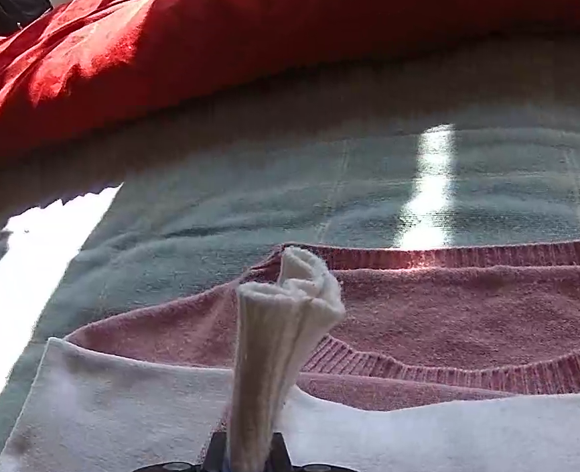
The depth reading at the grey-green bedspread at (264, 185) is 0.374 metres.
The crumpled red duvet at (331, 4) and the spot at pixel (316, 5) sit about 0.014 metres from each other.
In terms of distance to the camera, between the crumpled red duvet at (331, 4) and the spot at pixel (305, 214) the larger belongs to the crumpled red duvet at (331, 4).
